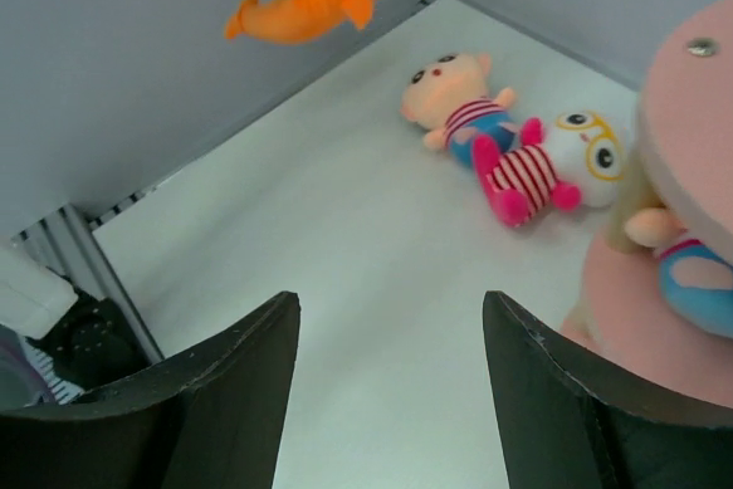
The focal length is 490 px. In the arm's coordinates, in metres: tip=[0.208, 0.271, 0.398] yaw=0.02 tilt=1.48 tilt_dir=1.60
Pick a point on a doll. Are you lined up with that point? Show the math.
Doll: pixel (705, 289)
Going straight down, the gripper lands at: (448, 486)
Error right in the image ≈ 0.157 m
Error up in the image ≈ 0.059 m
Image right, in the arm's axes = (cos(yaw), sin(yaw)) = (cos(0.02), sin(0.02)) = (1.000, 0.020)
Image up, in the arm's axes = (-sin(yaw), cos(yaw)) = (-0.020, 1.000)
Move = error right × image right + error up × image up = 0.157 × (1.000, 0.020) + 0.059 × (-0.020, 1.000) = (0.156, 0.062) m
Target = tip + move = (0.208, 0.271) + (0.156, 0.062) = (0.364, 0.333) m
Length of the move = √(0.156² + 0.062²) = 0.168 m
Lined up (within 0.02 m)? 0.168 ≥ 0.02, so no
